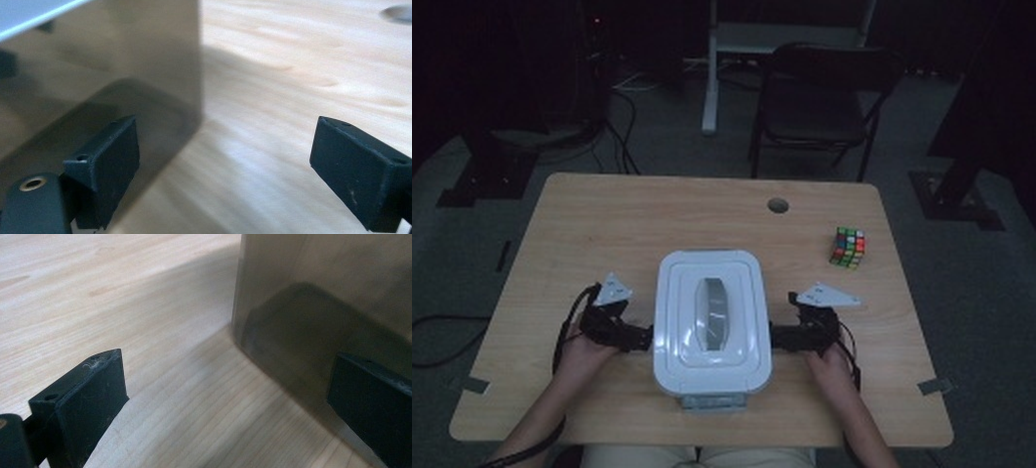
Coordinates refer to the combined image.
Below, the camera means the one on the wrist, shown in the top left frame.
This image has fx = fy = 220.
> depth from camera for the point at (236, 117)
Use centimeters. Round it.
18
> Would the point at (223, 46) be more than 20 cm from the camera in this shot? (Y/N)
Y
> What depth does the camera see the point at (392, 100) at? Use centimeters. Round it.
18
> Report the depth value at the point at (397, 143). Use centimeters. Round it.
15
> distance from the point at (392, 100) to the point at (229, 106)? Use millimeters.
130
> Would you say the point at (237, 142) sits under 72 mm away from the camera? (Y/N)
N
